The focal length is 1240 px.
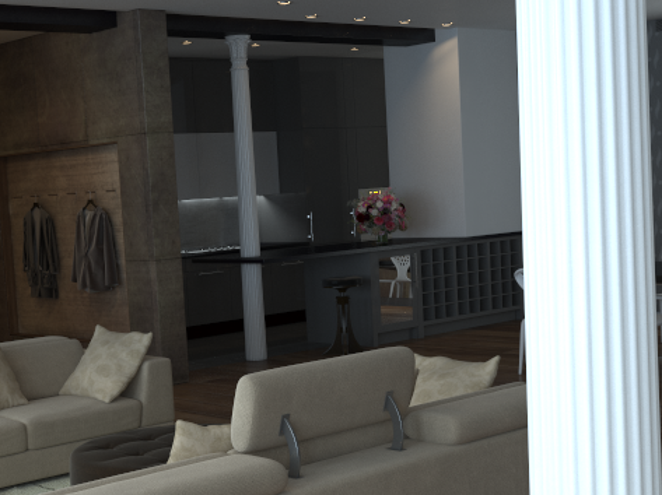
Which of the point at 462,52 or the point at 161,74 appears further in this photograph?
the point at 462,52

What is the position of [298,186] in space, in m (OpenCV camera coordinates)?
(-0.37, -0.69, 14.21)

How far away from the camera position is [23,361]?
716cm

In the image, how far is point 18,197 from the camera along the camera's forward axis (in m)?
11.3

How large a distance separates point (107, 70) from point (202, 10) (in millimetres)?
911

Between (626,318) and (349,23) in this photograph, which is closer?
(626,318)

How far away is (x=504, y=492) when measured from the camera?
15.0 ft

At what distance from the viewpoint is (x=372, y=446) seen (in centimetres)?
449

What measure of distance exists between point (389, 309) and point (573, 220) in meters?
10.2

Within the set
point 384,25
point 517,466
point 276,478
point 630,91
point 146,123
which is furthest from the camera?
point 384,25

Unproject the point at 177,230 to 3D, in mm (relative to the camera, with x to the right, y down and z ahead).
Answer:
(-1245, -141, 9984)

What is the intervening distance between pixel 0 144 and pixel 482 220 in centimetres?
482

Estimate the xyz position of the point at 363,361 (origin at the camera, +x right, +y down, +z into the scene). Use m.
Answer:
(0.11, 0.39, 4.30)

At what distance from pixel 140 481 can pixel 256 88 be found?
10.9 m

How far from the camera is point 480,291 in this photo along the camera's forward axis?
13.0 metres

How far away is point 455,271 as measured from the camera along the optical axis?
12515 millimetres

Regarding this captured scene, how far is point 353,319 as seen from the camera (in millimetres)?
11853

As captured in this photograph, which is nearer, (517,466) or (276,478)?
(276,478)

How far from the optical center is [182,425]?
4.03 meters

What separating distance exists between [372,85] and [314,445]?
1096cm

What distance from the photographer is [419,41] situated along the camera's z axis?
1251 cm

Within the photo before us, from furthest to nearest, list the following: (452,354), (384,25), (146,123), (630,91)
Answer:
(384,25) > (452,354) > (146,123) > (630,91)

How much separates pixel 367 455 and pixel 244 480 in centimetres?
74
